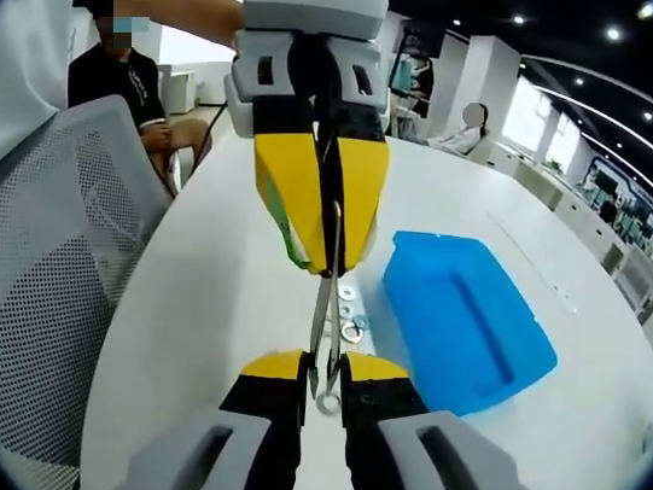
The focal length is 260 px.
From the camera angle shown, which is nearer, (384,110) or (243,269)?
(384,110)

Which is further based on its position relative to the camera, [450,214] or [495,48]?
[495,48]

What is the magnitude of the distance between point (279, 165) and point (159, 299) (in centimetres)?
17.1

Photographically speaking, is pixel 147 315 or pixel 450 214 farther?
pixel 450 214

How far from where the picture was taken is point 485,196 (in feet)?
1.842

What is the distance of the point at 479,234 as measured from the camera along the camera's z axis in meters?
0.384

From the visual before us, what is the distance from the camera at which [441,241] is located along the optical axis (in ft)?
0.787

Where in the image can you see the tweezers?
[321,315]

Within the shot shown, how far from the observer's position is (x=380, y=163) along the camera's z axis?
0.088 metres

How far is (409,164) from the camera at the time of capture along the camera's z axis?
58.6cm

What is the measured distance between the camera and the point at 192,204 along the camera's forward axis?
0.928 feet

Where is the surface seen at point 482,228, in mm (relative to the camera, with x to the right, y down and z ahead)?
(284, -28, 403)

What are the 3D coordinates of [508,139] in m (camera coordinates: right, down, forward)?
(3.392, -1.934, 3.549)

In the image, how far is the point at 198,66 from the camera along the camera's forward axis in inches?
123.60

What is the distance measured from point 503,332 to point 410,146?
711 mm

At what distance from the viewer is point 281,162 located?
0.254 feet

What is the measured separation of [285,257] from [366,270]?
0.082 m

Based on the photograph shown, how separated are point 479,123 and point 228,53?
3882 millimetres
